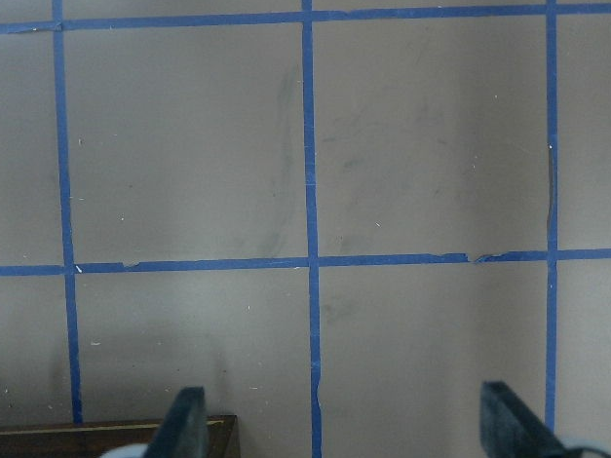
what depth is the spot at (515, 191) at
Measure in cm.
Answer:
44.4
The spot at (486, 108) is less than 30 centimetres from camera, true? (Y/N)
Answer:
N
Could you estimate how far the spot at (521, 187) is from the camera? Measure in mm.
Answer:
444
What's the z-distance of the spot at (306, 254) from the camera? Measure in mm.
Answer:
449
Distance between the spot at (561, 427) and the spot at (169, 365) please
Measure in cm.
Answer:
40.4
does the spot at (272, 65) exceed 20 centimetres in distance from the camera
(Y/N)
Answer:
Y
